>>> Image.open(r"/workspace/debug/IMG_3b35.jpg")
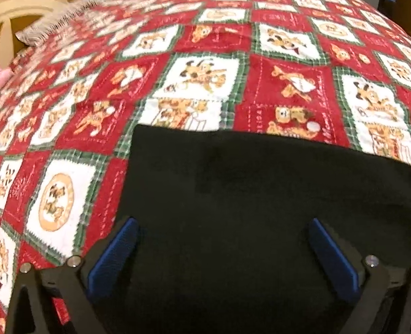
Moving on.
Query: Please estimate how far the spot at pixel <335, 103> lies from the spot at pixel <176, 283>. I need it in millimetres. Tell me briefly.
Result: It's about 186 millimeters.
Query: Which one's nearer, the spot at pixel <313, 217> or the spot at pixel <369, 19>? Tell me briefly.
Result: The spot at pixel <313, 217> is nearer the lens.
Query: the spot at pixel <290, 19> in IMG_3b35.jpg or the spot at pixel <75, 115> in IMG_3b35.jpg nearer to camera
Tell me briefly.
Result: The spot at pixel <75, 115> in IMG_3b35.jpg is closer.
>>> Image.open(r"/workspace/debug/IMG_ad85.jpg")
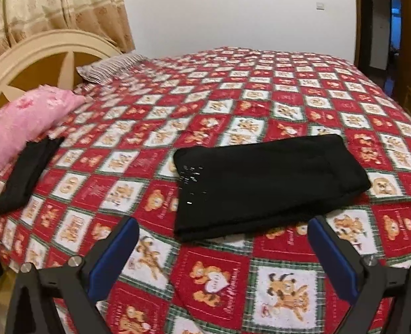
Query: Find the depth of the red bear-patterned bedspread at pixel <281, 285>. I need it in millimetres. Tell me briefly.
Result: It's about 196 millimeters away.
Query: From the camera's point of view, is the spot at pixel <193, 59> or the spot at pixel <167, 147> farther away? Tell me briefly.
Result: The spot at pixel <193, 59> is the farther one.
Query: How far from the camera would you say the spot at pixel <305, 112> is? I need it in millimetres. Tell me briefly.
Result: The camera is 474 millimeters from the spot at pixel <305, 112>.
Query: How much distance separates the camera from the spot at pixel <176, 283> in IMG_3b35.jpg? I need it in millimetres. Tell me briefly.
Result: That's 93 millimeters.
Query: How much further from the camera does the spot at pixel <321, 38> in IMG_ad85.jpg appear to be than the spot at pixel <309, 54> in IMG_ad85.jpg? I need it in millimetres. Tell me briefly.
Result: About 545 millimeters further away.
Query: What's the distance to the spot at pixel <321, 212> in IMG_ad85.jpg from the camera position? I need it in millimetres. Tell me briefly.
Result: Approximately 249 millimeters.
